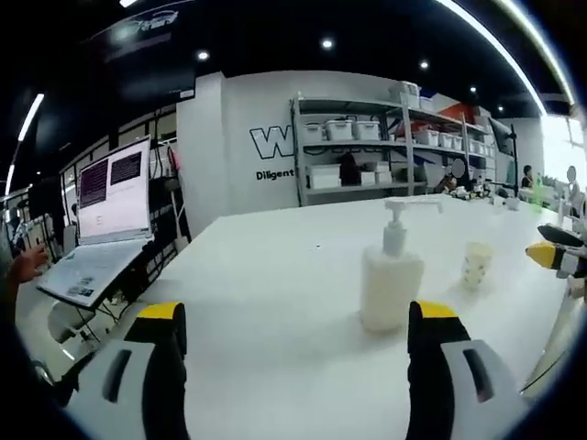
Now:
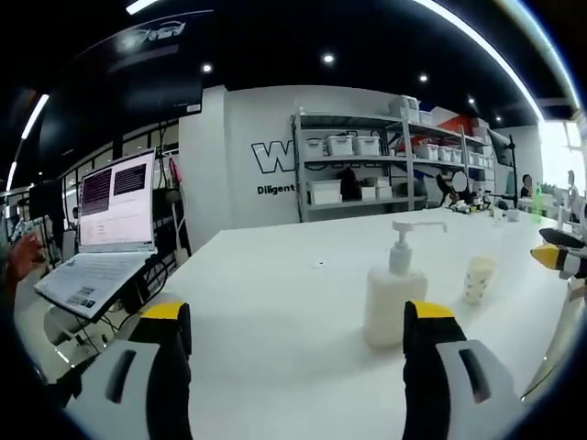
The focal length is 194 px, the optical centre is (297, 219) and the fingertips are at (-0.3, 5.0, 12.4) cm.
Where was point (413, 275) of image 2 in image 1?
[408, 257]
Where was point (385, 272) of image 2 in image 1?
[380, 254]
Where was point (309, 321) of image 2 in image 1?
[305, 305]
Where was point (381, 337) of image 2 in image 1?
[377, 322]
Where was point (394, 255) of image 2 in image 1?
[388, 235]
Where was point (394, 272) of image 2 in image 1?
[389, 254]
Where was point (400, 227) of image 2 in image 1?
[394, 206]
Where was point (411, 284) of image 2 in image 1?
[406, 267]
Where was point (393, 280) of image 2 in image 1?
[388, 263]
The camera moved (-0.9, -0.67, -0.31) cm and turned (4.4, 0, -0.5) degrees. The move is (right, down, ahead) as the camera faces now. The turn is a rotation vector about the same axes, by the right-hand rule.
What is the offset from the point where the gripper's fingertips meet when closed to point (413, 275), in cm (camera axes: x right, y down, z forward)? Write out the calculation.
Same point in image 1: (408, 257)
Lens distortion: too large to triangulate
Estimated depth ≈ 21.3 cm
Right of the camera ≈ 15.0 cm
Down from the camera ≈ 7.4 cm
Offset = (right, down, depth) - fingertips = (15.0, 7.4, 21.3) - (-0.3, 5.0, 12.4) = (15.3, 2.4, 8.9) cm
Is that point where the fingertips would close? no
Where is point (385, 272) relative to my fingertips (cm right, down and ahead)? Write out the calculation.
Same point in image 1: (380, 254)
Lens distortion: small
Corrected for the turn = (380, 254) rotated by (-4.4, 0, 0.5) degrees = (381, 270)
Shift in x = 381 - 385 = -4 px, too small to triangulate
Estimated depth ≈ 22.9 cm
Right of the camera ≈ 11.5 cm
Down from the camera ≈ 7.0 cm
Offset = (right, down, depth) - fingertips = (11.5, 7.0, 22.9) - (-0.3, 5.0, 12.4) = (11.8, 2.0, 10.5) cm
Is that point where the fingertips would close? no
